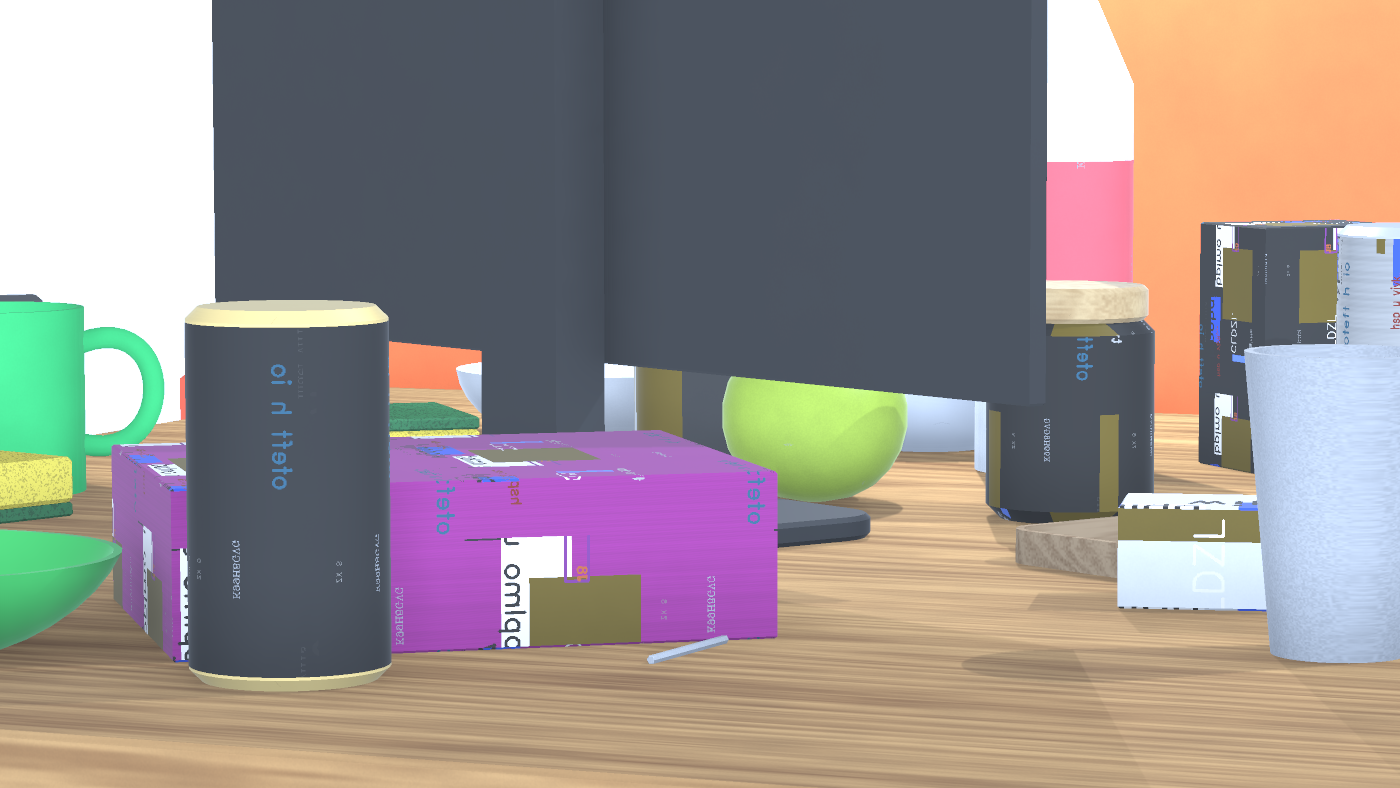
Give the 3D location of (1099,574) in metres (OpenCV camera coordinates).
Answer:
(0.155, 0.070, 1.621)

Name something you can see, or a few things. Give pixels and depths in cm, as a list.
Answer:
- cup [1328, 498]: 138.3 cm
- can [288, 494]: 132.6 cm

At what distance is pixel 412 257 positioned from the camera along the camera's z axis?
6.127 ft

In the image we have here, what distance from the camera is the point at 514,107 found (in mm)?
1752

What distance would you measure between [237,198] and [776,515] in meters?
0.606

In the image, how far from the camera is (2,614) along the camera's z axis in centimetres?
138.4

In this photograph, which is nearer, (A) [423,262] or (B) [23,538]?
(B) [23,538]

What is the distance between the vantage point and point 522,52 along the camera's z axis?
1.745 m

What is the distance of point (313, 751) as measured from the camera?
122.2 centimetres

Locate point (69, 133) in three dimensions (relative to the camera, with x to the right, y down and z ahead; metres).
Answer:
(-0.843, -0.348, 5.574)

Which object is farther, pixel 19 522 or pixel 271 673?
pixel 19 522

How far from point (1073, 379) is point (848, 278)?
7.51 inches

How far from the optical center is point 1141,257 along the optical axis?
2.327 metres

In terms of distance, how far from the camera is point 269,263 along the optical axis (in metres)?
1.965

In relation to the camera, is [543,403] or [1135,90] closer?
[543,403]

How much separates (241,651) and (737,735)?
0.180 m

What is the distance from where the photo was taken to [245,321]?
4.343 ft

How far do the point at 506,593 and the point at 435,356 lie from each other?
42.62 inches
